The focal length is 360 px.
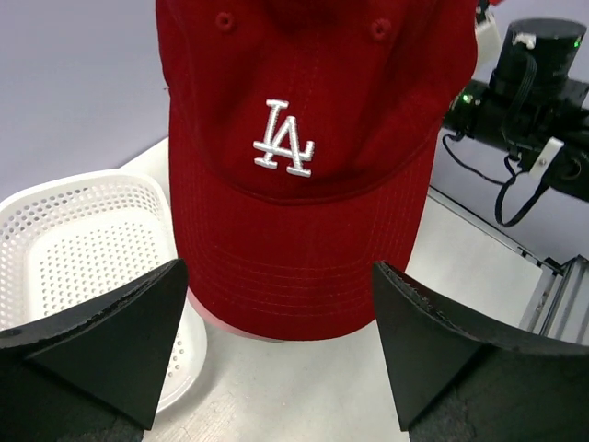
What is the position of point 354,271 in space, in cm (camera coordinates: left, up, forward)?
(-3.4, -2.5, 19.6)

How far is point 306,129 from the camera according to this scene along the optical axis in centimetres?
16.5

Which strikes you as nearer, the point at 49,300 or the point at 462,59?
the point at 462,59

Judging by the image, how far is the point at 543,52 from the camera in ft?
0.94

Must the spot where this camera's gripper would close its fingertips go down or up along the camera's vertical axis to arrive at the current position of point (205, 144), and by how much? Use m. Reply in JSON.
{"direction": "up", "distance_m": 0.058}

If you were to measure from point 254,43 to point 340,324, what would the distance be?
0.480 feet

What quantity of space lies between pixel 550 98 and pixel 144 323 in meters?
0.36

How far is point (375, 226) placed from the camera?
192 millimetres

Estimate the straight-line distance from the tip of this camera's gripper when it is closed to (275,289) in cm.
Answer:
4.8

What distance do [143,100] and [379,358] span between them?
566mm

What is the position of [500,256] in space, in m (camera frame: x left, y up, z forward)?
(-0.368, -0.055, 0.636)

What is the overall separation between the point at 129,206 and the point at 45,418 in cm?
57.0

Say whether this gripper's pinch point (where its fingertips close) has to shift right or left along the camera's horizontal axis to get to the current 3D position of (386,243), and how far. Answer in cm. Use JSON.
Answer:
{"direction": "right", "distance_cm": 5.7}

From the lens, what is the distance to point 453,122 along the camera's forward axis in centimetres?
37.7

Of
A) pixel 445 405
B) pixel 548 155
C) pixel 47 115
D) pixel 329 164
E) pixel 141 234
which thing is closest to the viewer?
pixel 445 405

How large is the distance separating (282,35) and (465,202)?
26.54 inches

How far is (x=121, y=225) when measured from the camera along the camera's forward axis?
587mm

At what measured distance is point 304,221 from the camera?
185 mm

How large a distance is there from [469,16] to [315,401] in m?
0.46

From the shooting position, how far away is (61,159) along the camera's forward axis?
0.56 m

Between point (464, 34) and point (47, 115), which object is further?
point (47, 115)

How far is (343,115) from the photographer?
0.16 metres

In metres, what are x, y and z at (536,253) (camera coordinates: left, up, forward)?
(-0.460, -0.054, 0.677)

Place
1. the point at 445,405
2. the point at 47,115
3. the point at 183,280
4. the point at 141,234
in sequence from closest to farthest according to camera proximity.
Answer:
the point at 445,405, the point at 183,280, the point at 47,115, the point at 141,234

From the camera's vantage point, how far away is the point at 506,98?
0.33 m

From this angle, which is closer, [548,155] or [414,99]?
[414,99]

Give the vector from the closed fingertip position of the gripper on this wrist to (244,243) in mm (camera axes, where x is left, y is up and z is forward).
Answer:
(21, 7, 43)
